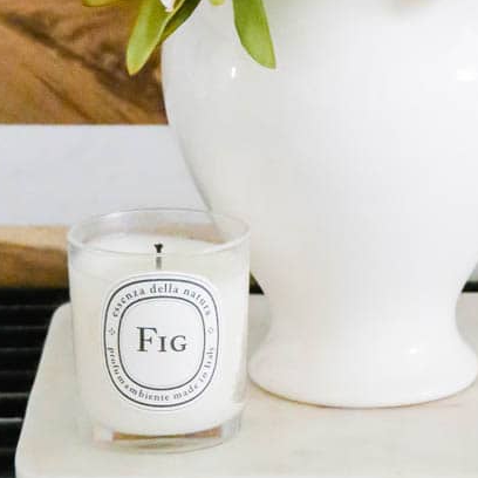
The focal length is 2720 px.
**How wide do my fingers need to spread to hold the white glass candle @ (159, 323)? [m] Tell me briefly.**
Somewhere near 0.08 m.

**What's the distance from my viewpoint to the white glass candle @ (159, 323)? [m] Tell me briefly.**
Estimated at 1.17 m.

